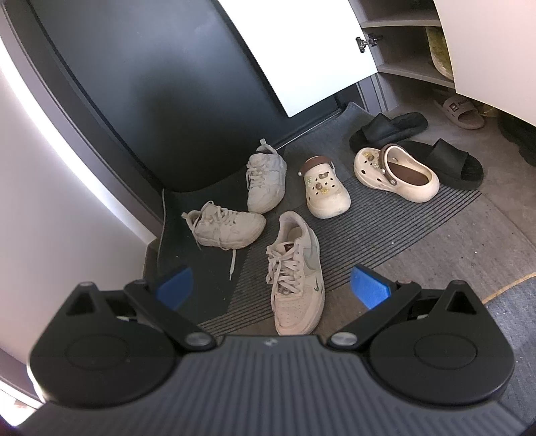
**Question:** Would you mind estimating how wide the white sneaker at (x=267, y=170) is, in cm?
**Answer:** 12.0 cm

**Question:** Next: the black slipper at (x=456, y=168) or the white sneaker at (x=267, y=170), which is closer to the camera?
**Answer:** The black slipper

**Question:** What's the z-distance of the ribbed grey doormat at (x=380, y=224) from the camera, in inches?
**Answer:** 21.8 in

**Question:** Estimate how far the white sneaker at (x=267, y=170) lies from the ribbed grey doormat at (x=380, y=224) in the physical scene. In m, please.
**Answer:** 0.367 m

